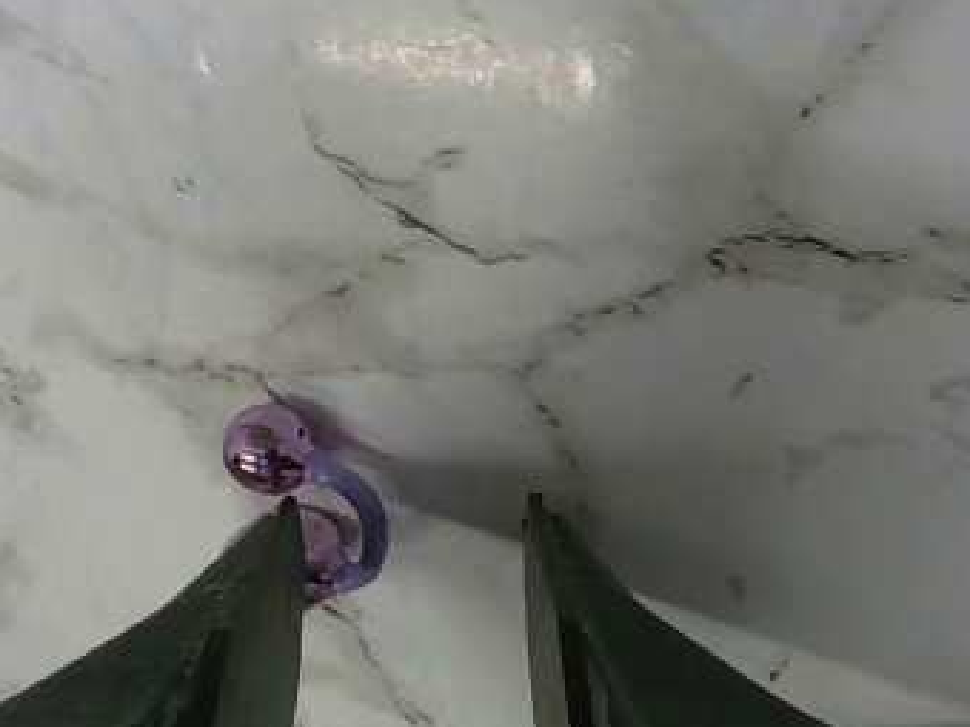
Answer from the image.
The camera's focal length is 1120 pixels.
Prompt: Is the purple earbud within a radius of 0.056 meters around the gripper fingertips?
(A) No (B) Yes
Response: B

